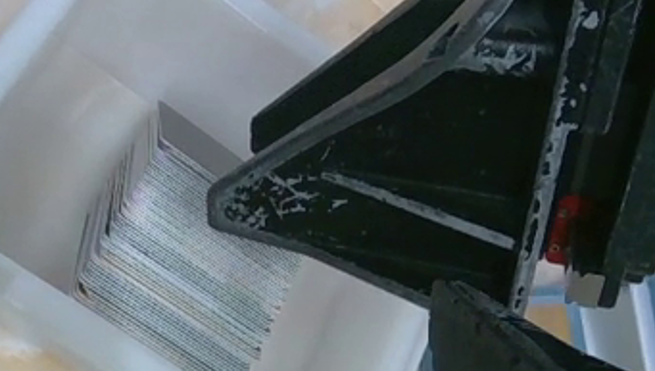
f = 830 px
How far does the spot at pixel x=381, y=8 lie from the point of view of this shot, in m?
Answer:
Approximately 0.387m
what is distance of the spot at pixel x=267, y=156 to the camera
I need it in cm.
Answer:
Approximately 19.8cm
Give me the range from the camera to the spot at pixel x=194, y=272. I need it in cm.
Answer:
Approximately 22.5cm
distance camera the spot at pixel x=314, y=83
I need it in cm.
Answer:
Approximately 23.0cm
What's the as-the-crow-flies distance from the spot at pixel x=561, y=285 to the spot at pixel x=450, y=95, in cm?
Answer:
Approximately 23.3cm
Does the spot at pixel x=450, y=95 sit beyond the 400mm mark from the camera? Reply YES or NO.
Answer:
NO
